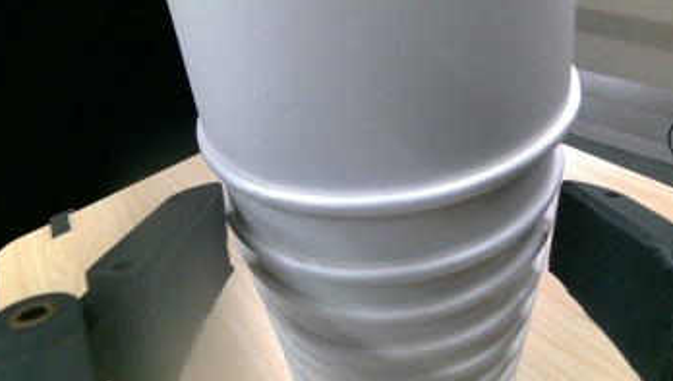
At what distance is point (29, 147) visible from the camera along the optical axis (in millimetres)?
1184

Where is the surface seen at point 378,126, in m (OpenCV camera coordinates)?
(0.006, -0.008, 0.055)

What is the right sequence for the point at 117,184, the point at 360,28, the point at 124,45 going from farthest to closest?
the point at 117,184
the point at 124,45
the point at 360,28

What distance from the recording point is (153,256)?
0.069 meters

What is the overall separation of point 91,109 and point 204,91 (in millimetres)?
1309

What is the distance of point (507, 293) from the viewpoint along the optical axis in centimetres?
8.0

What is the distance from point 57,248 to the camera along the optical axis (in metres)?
0.510

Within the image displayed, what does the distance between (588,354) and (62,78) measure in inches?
50.17

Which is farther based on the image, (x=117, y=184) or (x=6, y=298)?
(x=117, y=184)

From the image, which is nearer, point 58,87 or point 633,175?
point 633,175

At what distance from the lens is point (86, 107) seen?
116.9 cm

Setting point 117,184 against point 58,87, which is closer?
point 58,87

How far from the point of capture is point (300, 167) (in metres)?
0.061

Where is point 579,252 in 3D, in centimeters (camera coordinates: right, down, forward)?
(5.1, 1.3, 8.6)

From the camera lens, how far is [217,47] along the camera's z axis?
5.7cm

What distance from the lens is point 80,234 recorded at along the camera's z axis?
0.521 meters

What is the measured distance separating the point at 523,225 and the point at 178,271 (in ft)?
0.193

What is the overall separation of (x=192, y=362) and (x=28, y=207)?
1235 mm

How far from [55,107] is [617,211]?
4.442 ft

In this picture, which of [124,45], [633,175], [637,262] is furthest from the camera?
[124,45]

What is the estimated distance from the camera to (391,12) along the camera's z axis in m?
0.048

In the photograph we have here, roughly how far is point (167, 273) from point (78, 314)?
0.013 metres

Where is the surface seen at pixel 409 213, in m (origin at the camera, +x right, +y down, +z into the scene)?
(0.011, 0.003, 0.062)
